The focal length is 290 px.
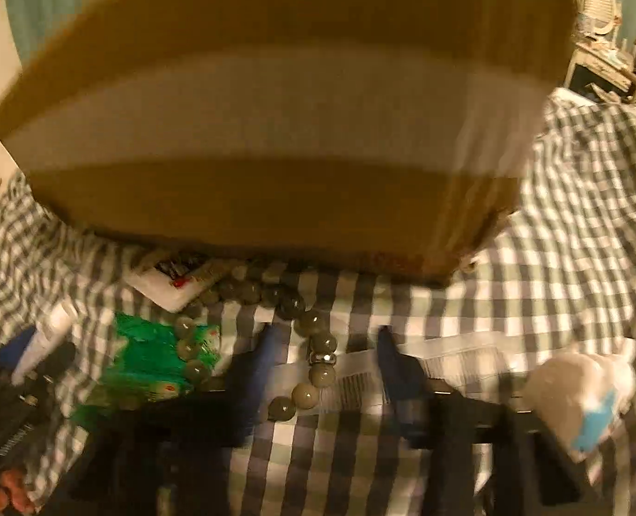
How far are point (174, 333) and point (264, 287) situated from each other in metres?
0.055

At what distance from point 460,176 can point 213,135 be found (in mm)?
69

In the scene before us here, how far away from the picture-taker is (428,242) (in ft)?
0.316

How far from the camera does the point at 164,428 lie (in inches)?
2.57

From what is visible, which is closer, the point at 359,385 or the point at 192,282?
the point at 359,385

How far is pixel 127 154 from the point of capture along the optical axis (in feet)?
0.263

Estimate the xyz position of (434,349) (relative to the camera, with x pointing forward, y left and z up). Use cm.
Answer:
(12.3, -5.5, -4.4)

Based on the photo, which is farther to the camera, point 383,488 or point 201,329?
point 201,329

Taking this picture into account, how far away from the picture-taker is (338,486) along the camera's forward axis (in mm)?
94

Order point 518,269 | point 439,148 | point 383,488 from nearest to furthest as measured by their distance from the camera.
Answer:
point 439,148
point 383,488
point 518,269

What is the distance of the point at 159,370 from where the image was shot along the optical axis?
0.114m

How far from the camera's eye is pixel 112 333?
0.461ft

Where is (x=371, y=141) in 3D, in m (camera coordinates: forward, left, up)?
(0.065, -0.013, 0.029)

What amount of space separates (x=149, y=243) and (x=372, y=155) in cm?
14.9

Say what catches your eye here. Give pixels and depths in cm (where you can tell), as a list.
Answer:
- green packet [151,364]: 11.4 cm
- grey bead bracelet [313,354]
- white card [178,285]: 13.6 cm
- clear comb [447,359]
- tube [49,336]
- cardboard box [280,132]: 6.7 cm

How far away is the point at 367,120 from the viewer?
0.060 meters

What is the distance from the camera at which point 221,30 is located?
0.145 ft

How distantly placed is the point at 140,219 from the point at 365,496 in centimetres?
16.2
